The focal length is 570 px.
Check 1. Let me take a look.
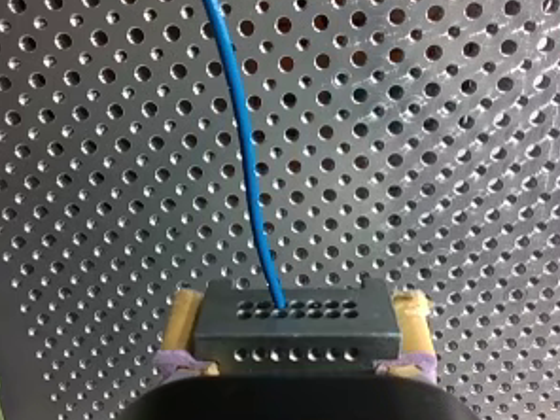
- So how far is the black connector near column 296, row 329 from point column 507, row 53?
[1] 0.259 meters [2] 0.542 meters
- 1
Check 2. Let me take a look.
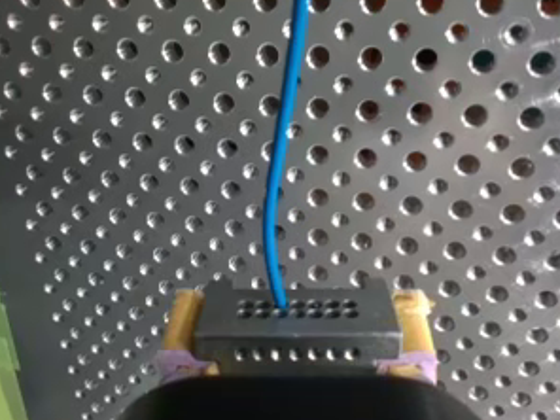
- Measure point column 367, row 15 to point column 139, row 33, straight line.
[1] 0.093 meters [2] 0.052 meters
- 1
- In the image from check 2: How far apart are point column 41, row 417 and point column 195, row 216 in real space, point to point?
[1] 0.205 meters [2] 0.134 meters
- 1
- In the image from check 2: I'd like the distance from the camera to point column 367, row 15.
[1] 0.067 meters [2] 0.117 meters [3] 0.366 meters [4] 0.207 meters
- 4
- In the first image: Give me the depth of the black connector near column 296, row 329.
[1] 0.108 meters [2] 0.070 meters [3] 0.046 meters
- 1
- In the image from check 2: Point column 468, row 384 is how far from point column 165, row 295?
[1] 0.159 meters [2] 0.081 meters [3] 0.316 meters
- 1
